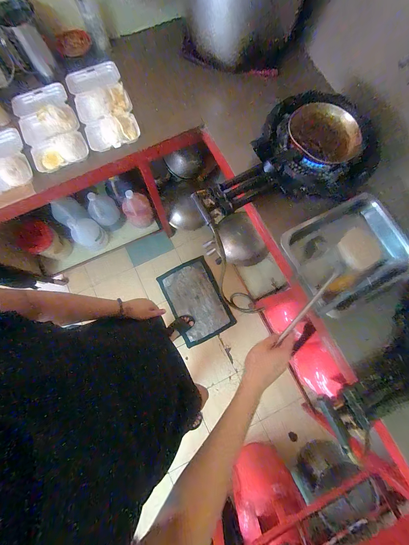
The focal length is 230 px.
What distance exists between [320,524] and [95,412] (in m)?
0.982

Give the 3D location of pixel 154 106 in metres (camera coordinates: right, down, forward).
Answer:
(-0.260, -0.855, 1.176)

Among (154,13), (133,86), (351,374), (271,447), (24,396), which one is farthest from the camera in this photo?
(271,447)

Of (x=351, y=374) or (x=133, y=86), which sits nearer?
(x=351, y=374)

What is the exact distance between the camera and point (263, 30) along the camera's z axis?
0.751 metres

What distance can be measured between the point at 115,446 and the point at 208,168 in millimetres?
1319

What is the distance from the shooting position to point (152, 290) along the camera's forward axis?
1662 mm

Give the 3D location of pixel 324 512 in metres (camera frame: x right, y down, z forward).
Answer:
(0.461, 0.926, 0.878)

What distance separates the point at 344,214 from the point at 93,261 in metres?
1.398

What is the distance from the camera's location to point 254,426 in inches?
56.52

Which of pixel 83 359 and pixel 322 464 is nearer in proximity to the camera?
pixel 83 359

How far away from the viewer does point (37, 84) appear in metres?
0.862

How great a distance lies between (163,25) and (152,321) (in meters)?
1.109

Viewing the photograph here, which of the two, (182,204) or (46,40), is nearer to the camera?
(46,40)

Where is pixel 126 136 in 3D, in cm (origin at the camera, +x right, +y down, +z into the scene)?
(-26.6, -46.2, 77.2)

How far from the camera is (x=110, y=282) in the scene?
157.5cm

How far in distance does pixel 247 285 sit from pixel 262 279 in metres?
0.105

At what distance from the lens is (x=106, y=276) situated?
1.553 metres

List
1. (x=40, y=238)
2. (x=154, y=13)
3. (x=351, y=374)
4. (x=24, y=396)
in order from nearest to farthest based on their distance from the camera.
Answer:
(x=24, y=396)
(x=351, y=374)
(x=154, y=13)
(x=40, y=238)

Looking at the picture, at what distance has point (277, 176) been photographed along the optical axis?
0.710 meters

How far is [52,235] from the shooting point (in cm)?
126.2

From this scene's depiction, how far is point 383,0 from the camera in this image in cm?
60.0

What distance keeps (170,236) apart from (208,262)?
0.313 metres
